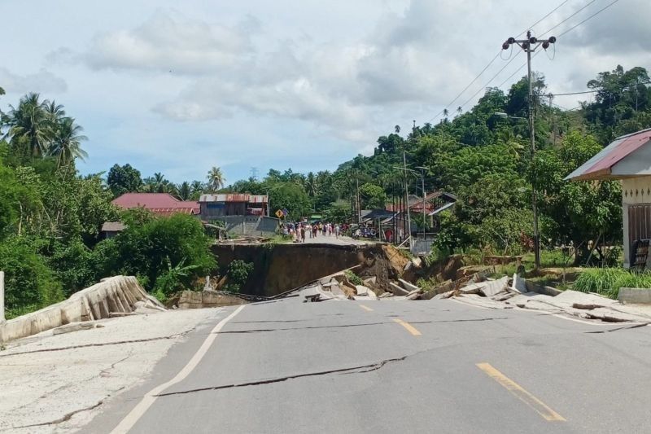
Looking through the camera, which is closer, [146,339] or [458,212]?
[146,339]

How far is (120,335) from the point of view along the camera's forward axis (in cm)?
1481

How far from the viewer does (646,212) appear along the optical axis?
926 inches

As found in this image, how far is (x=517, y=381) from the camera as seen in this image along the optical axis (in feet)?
27.7

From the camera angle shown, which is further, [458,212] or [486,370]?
[458,212]

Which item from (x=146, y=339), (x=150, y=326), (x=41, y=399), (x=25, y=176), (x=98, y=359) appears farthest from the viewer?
(x=25, y=176)

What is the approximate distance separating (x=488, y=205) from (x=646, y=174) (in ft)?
67.2

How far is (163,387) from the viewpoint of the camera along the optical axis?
888 centimetres

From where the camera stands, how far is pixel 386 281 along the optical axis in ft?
172

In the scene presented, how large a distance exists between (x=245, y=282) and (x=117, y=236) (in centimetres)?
1316

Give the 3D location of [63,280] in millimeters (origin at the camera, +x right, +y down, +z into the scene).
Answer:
(-21844, 5300, 59188)

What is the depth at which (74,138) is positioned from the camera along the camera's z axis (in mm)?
77812

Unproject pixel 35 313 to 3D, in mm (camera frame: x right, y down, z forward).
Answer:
(-6605, 2205, 16141)

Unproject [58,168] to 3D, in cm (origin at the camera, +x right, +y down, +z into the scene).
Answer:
(-2766, -498, 7356)

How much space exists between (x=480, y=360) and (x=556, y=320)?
230 inches

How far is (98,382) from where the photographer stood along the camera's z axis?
372 inches

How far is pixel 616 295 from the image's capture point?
1908cm

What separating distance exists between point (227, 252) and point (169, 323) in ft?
170

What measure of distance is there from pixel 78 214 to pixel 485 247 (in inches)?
1783

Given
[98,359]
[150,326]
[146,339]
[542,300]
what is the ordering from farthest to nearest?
1. [542,300]
2. [150,326]
3. [146,339]
4. [98,359]

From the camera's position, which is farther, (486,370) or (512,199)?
(512,199)

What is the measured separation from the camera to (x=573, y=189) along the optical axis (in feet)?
86.1

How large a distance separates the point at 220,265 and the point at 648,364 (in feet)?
200
